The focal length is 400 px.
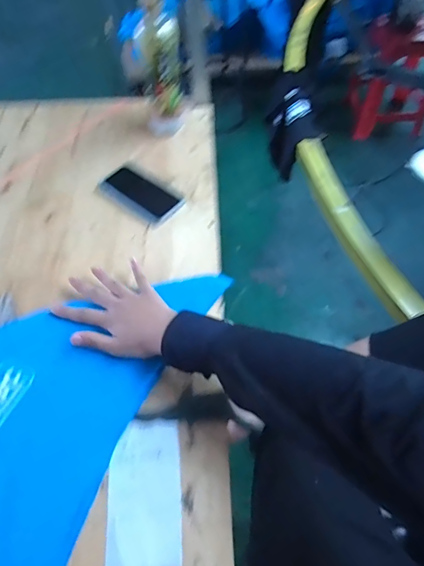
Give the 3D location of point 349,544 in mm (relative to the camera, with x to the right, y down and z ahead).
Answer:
(158, 300, 456)

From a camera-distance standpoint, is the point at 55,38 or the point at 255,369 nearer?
the point at 255,369

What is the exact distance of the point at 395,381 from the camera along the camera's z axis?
0.327 m

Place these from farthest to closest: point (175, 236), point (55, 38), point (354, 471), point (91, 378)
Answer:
1. point (55, 38)
2. point (175, 236)
3. point (91, 378)
4. point (354, 471)

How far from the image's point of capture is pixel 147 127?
0.775 metres

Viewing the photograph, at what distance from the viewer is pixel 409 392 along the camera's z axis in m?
0.314

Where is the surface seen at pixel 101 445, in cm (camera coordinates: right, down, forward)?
(-12.6, 18.4, 45.0)

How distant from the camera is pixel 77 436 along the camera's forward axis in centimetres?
44.6

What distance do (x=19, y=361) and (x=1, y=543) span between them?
7.51 inches

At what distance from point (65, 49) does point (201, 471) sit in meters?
2.473

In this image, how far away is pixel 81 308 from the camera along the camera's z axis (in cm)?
52.7

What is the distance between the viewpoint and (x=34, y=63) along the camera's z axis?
7.237ft

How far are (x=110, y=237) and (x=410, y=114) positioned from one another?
1.929 meters

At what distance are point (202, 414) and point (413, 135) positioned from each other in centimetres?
187.9

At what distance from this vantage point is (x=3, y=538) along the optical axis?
395 millimetres

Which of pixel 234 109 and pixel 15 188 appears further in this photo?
pixel 234 109

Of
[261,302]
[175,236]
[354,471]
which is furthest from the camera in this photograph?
[261,302]

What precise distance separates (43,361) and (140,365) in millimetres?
124

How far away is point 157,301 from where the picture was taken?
1.654 feet

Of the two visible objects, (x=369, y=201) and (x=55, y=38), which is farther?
(x=55, y=38)

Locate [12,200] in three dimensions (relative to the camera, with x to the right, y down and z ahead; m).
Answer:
(-0.340, -0.140, 0.677)

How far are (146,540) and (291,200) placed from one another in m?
1.471

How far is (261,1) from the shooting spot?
79.90 inches
